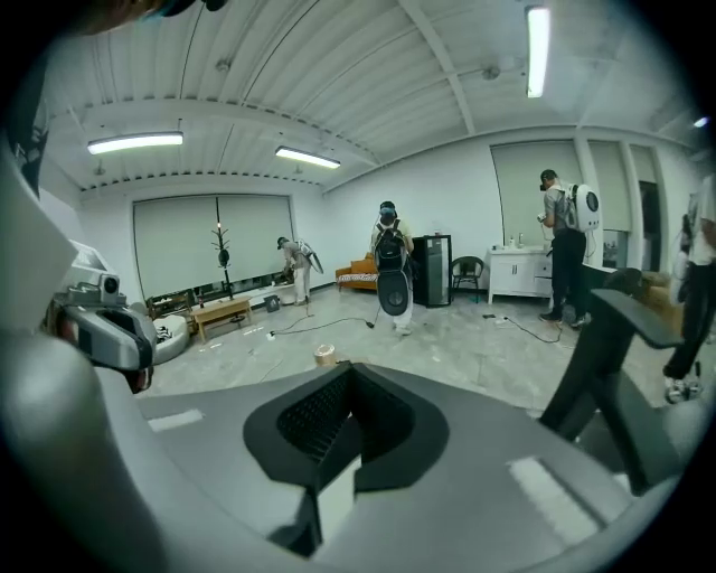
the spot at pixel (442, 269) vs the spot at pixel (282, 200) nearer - The spot at pixel (442, 269)
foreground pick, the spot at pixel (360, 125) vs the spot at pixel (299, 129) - The spot at pixel (299, 129)
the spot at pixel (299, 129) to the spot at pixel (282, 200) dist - 7 ft
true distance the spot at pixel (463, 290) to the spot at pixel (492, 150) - 8 ft
